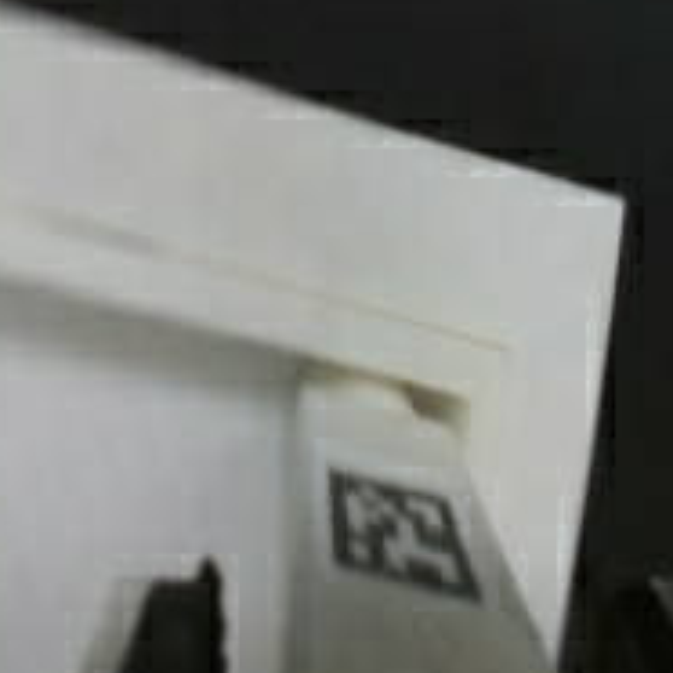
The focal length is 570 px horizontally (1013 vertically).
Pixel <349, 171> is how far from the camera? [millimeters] 109
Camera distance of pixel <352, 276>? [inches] 4.4
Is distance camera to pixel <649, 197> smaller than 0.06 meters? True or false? False
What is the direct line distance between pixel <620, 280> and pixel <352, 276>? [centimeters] 7.7
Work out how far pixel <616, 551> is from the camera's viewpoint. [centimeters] 15.4
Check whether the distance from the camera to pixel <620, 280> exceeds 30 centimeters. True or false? False
